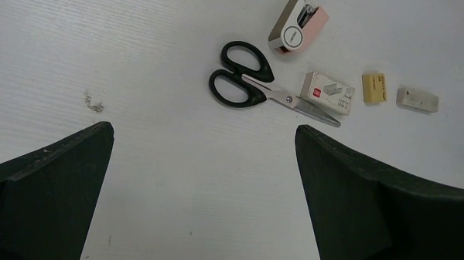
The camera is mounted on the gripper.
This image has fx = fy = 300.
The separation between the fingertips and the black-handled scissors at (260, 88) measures 163 mm.
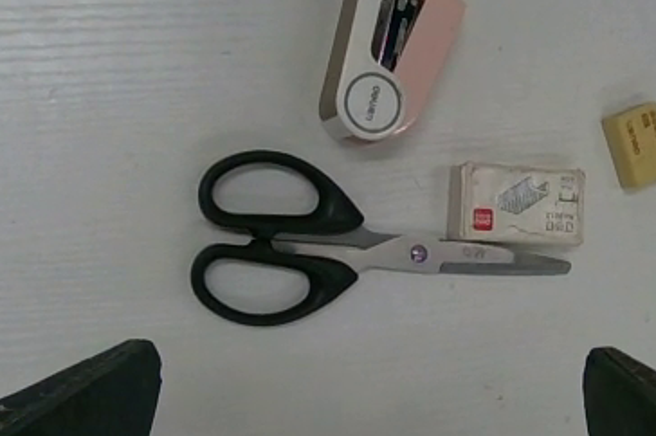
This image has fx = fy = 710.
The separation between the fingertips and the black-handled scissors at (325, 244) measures 123 mm.
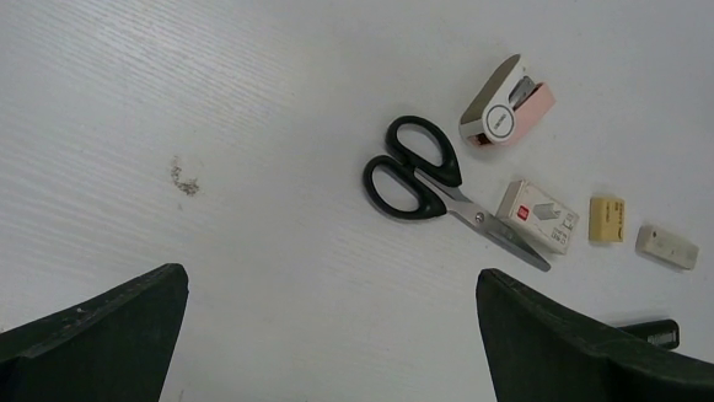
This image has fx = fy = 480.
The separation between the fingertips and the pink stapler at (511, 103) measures 219 mm.
